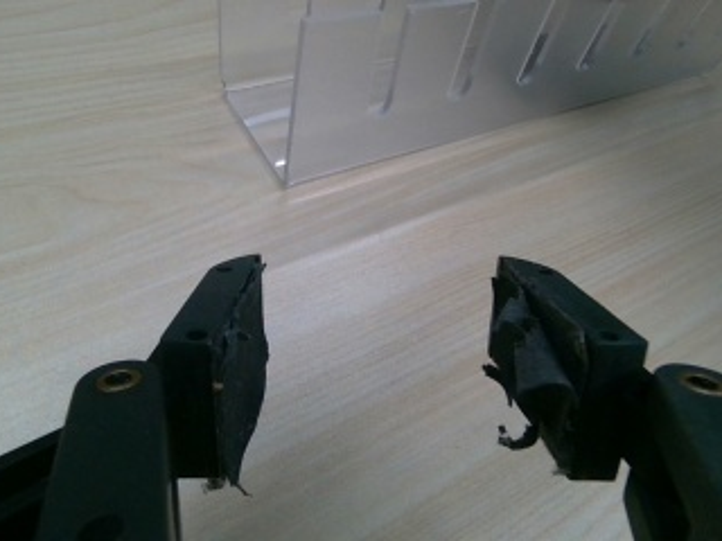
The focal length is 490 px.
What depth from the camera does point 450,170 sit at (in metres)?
0.220

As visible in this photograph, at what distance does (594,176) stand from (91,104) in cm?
22.9

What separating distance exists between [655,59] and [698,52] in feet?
0.142

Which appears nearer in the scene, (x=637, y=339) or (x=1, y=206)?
(x=637, y=339)

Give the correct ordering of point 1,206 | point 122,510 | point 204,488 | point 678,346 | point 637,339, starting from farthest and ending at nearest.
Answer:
point 678,346, point 1,206, point 204,488, point 637,339, point 122,510

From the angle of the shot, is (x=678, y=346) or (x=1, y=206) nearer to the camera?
(x=1, y=206)

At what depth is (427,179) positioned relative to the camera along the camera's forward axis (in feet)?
0.700

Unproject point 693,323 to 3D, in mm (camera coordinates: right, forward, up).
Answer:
(130, 197, -21)

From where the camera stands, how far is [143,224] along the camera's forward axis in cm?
17.0

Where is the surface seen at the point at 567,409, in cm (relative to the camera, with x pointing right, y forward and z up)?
(3.2, 7.8, -2.2)

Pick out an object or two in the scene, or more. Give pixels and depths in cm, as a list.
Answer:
- rack [402, 102]: 18.7 cm

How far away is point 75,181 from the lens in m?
0.175

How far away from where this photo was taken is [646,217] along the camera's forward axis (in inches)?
9.02

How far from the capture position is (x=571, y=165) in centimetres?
24.0

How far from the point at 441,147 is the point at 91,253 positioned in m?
0.152

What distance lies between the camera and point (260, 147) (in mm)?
202

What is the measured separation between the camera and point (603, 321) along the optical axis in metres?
0.079

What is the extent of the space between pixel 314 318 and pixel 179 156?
89 millimetres
